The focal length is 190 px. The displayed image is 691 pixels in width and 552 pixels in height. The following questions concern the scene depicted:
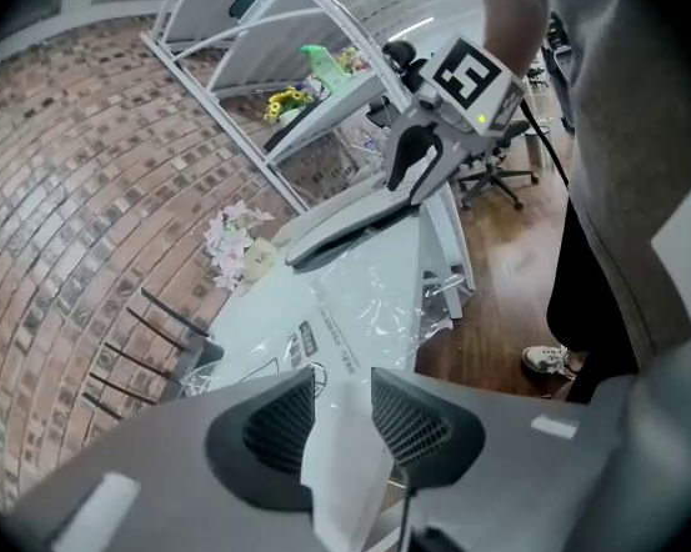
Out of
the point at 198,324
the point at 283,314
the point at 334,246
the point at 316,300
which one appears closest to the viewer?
the point at 316,300

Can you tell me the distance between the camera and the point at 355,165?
4.623 feet

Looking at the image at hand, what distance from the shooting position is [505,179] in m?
1.107

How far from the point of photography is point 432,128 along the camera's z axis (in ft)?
0.573

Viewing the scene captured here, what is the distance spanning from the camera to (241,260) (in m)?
0.406

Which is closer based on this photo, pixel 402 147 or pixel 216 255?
pixel 402 147

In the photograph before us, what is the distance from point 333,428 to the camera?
0.130 metres

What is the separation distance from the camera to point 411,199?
22.5cm

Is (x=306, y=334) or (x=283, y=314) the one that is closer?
(x=306, y=334)

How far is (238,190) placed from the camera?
2.077 ft

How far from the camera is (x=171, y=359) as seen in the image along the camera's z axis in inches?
15.28

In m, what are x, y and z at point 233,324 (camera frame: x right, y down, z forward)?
(-0.266, 0.115, 0.398)

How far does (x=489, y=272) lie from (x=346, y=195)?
0.866m

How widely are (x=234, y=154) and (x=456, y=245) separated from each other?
999mm

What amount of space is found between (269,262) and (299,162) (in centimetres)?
72.7

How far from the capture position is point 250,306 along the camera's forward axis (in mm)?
402

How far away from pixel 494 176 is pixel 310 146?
51.42 inches

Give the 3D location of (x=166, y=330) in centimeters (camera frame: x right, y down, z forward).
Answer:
(-50.1, 15.4, 39.5)

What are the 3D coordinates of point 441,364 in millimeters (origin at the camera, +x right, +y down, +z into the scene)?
(427, 389, 740)

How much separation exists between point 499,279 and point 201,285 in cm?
127.7

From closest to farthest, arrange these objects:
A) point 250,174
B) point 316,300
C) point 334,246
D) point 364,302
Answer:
point 364,302
point 316,300
point 334,246
point 250,174

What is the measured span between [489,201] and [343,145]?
3.963 feet

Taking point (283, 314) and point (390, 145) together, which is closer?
point (390, 145)
